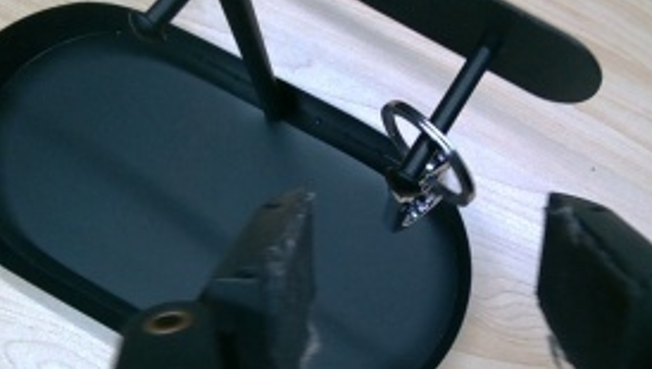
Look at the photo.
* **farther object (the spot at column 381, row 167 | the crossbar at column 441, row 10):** spot at column 381, row 167
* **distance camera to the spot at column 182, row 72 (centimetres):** 33
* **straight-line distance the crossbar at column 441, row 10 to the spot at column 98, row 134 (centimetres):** 25
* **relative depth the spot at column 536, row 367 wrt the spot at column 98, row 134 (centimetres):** -5
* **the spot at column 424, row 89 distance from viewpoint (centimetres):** 32
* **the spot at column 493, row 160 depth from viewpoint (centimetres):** 31
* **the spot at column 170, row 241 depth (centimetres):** 30
